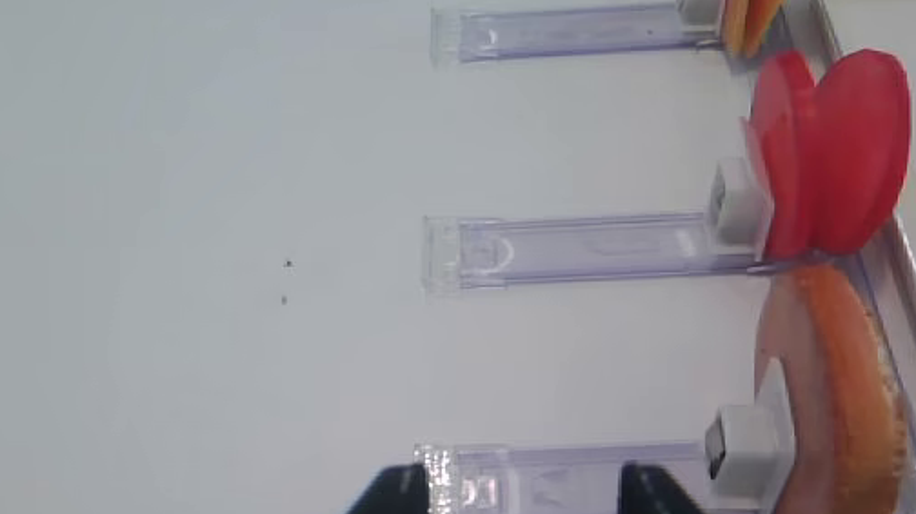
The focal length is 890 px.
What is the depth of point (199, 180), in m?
0.43
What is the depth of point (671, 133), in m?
0.43
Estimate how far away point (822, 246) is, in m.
0.35
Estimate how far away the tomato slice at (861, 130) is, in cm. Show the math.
Actual size ≈ 7.5 cm
Edge pixels: (859, 248), (863, 50)
Size in pixels = √((863 - 859)² + (248 - 50)²) = 198 px
Distance = focal length × actual size / size in pixels = 890 × 7.5 / 198 = 33.7 cm
